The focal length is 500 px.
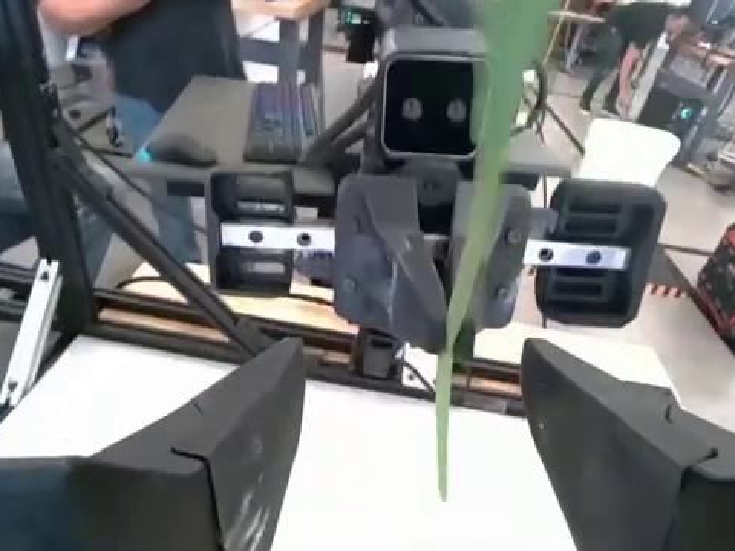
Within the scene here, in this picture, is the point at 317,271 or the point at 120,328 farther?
the point at 120,328

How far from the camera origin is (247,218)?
212mm

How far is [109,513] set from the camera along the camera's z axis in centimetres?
3.9

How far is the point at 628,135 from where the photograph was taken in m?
3.036

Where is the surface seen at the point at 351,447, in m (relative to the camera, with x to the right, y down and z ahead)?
(-0.017, 0.186, 0.529)

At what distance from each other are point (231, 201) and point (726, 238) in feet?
10.149

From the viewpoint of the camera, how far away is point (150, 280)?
2.244 feet

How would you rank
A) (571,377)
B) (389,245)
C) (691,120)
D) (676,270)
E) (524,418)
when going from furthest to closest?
(691,120) > (676,270) > (524,418) > (389,245) > (571,377)

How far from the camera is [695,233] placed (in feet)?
10.715

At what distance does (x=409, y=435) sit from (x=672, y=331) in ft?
7.633

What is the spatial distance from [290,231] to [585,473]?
0.154m

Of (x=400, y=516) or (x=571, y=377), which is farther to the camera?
(x=400, y=516)

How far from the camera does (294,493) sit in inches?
18.77

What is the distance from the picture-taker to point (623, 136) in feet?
9.998

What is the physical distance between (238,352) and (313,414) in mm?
123

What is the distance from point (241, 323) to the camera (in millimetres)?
573

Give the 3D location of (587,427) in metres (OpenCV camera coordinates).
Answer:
(0.035, 0.024, 0.078)
